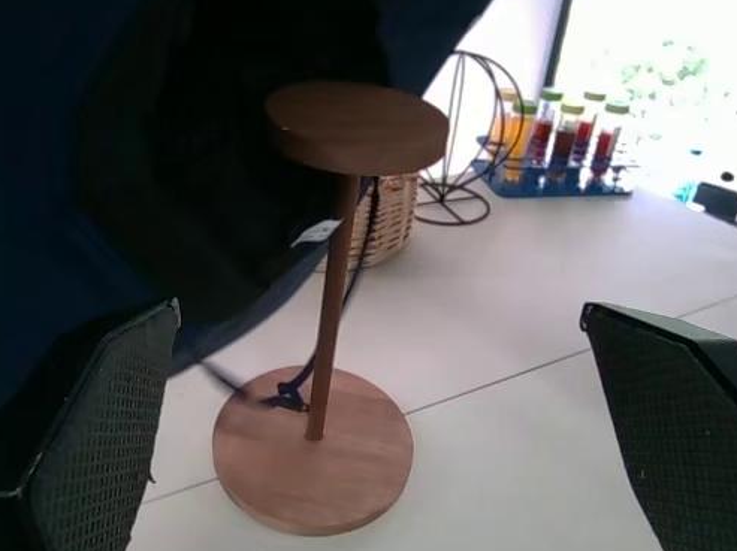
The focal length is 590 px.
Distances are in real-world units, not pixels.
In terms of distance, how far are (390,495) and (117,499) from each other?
1.099ft

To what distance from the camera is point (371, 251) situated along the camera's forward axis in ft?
1.999

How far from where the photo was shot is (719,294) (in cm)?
65.5

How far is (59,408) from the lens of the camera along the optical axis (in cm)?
6.3

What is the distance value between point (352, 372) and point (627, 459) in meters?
0.406

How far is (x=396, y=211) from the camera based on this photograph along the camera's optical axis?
62.3 centimetres

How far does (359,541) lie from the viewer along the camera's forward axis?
36.2 centimetres

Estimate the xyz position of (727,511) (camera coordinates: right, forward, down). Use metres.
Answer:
(0.042, 0.071, 0.028)

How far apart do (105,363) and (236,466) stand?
0.346 meters

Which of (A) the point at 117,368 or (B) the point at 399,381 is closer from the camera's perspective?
(A) the point at 117,368

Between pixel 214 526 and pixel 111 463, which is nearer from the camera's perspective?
pixel 111 463

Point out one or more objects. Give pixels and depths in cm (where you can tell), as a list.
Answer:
- hat stand (331, 290): 33.8 cm
- wicker basket (386, 218)
- dark cord (289, 396)

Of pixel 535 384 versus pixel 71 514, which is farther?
pixel 535 384

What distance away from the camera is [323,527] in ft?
1.180

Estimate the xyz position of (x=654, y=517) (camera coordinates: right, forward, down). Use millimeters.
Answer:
(40, 85, 34)

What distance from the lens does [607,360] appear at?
0.100 metres

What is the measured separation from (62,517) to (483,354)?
0.483 metres

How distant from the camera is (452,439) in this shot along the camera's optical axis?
438 millimetres
